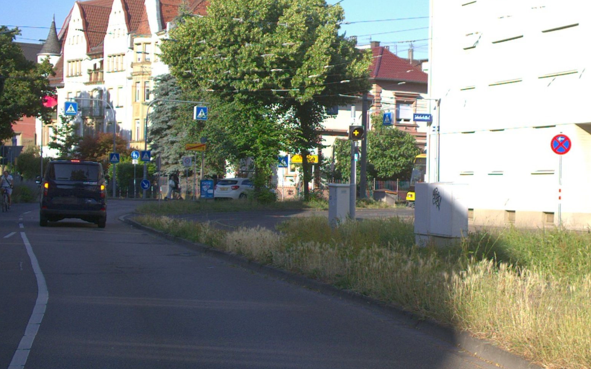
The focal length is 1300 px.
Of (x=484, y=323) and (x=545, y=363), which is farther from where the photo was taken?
(x=484, y=323)

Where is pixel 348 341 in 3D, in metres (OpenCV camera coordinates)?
(0.49, 1.43, 11.96)

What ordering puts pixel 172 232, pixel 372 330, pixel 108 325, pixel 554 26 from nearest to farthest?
pixel 372 330
pixel 108 325
pixel 172 232
pixel 554 26

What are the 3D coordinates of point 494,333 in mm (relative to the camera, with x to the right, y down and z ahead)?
(1753, 1300, 11440)

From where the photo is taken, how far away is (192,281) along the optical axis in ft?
63.1

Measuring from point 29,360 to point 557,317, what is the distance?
445cm

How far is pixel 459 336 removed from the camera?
11799 mm

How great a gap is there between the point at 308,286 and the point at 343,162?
54.8m

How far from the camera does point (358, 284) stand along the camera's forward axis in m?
16.4

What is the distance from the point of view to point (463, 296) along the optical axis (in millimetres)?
12502

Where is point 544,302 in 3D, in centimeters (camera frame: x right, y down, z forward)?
(238, 112, 1242)

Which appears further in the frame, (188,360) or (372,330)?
(372,330)

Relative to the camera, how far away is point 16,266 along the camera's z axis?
71.9ft

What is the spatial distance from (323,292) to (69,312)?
3.76 m

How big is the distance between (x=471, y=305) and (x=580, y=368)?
3244 mm

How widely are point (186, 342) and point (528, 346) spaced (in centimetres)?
342

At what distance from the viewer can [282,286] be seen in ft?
60.0

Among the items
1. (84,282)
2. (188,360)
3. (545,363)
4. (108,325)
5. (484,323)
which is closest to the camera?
(545,363)

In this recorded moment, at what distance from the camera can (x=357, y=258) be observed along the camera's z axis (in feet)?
57.3

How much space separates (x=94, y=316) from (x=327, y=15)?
55.4m

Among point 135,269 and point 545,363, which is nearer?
point 545,363

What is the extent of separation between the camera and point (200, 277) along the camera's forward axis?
20.0 meters

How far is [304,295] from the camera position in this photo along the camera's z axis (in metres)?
16.9
